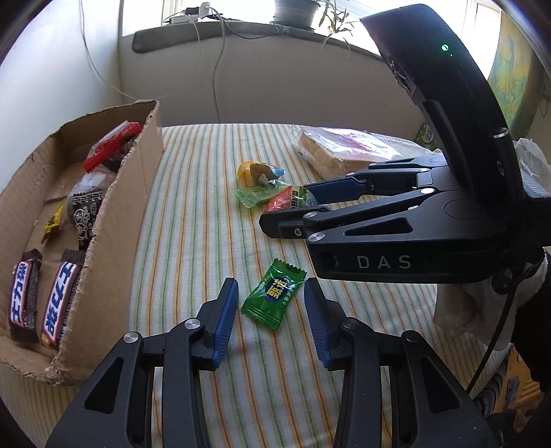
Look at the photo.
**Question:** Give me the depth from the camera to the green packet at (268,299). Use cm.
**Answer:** 12.0 cm

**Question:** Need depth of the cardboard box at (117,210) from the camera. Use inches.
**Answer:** 3.7 in

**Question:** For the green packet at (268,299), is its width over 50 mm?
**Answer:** no

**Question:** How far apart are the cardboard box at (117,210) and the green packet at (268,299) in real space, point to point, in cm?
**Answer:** 10.2 cm

